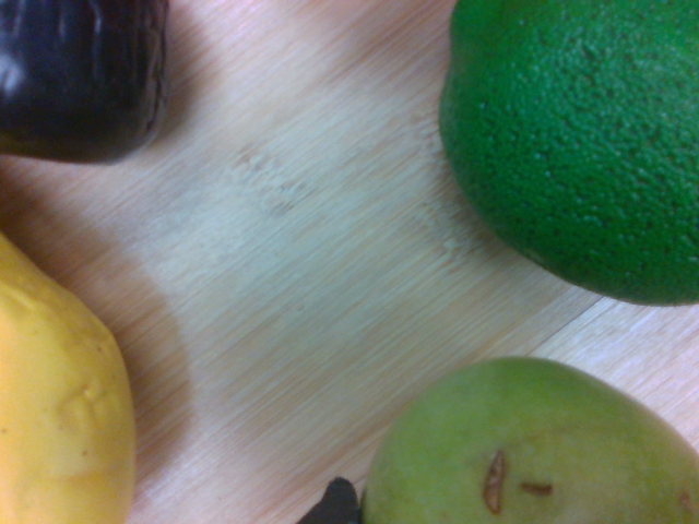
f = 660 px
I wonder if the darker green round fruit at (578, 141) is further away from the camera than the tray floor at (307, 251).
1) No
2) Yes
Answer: 1) No
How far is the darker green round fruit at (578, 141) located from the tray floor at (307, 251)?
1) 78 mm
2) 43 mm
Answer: 1) 78 mm
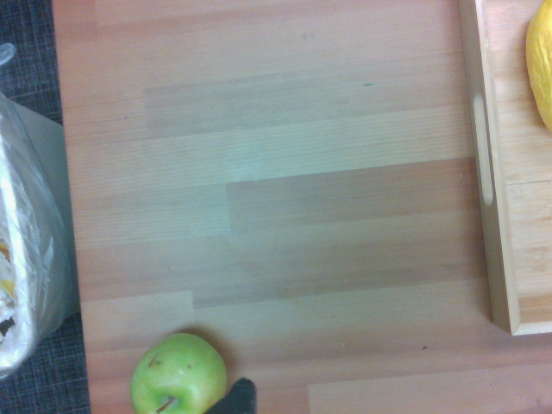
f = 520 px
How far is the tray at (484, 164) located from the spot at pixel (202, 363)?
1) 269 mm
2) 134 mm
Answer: 1) 269 mm
